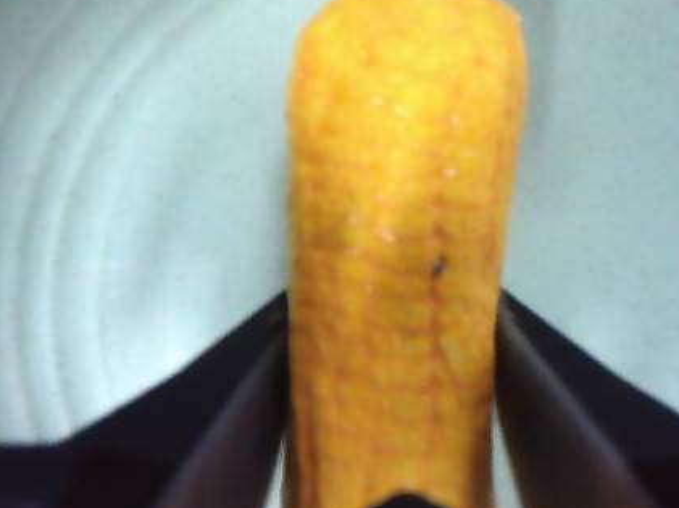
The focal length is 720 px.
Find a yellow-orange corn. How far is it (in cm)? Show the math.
Location: (408, 71)
Edge pixels: (292, 259), (500, 260)
Apparent span = sqrt((500 - 292)**2 + (260 - 259)**2) = 208 px
Real span ~ 3.0 cm
Distance = focal length * real span / apparent span = 720 * 3.0 / 208 = 10.4 cm
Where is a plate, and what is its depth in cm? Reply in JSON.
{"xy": [79, 224], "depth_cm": 14.4}
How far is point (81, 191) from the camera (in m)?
0.143
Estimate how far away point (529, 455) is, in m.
0.106
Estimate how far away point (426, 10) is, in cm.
10.4
